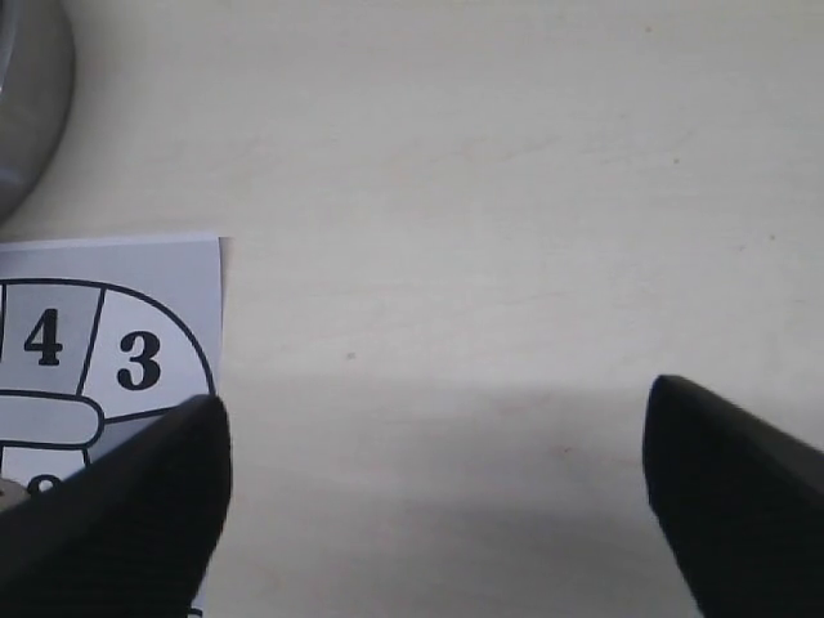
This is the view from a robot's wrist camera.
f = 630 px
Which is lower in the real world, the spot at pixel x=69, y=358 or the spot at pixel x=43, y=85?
The spot at pixel x=69, y=358.
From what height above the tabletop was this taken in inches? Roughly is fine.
Roughly 9 inches.
